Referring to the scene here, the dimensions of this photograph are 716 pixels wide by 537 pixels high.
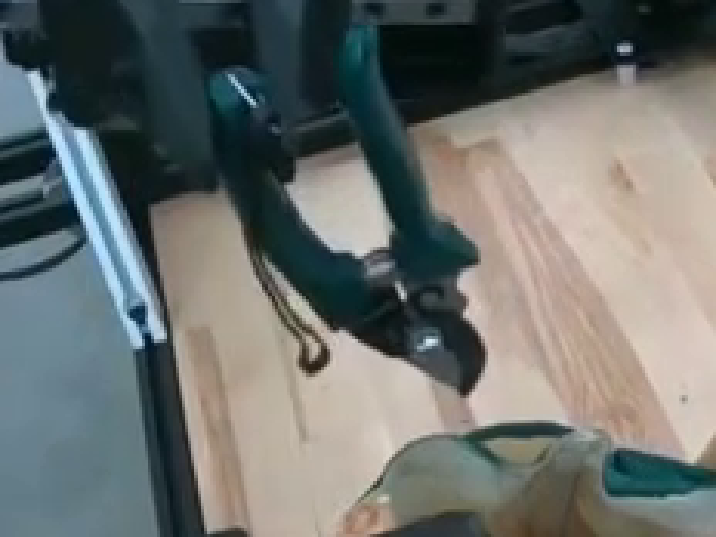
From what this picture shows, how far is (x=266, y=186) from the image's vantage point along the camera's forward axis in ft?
0.84

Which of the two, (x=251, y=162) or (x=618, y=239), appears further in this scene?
(x=618, y=239)

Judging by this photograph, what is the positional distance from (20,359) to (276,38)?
5.267 feet

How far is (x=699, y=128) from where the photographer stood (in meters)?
0.60

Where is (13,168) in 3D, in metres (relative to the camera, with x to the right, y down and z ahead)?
(-0.207, -0.059, 0.680)

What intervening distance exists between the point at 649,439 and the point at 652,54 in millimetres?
273

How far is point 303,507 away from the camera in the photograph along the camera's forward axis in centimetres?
49.1

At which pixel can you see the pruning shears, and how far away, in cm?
(353, 217), 61.0 cm

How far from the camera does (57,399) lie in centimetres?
169.4

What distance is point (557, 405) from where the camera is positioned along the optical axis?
0.49m

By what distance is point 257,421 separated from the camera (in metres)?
0.53

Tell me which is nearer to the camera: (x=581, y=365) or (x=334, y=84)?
(x=334, y=84)

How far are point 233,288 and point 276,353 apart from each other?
5.6 centimetres

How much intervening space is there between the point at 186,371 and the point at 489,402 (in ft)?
0.55

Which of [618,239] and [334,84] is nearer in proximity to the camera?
[334,84]

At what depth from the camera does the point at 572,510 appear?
1.055 ft

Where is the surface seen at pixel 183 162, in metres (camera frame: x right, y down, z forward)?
(-0.039, -0.024, 0.248)

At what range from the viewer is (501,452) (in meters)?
0.32
